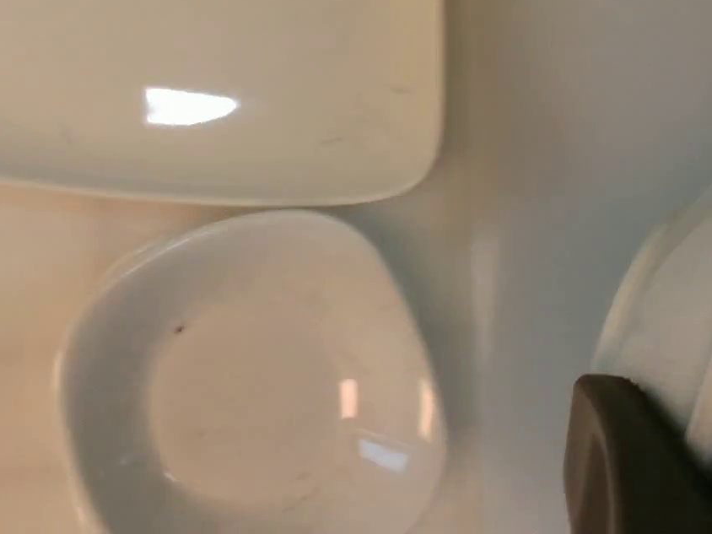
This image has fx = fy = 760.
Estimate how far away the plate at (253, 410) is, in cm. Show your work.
True size ≈ 12.0 cm
Opposite edges: (58, 372), (431, 372)
Apparent size = 431 - 58 = 373 px
Depth = focal length · true size / apparent size = 760 · 12.0 / 373 = 24.5 cm
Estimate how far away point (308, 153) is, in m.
0.28
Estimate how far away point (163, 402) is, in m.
0.24
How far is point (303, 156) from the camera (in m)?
0.28
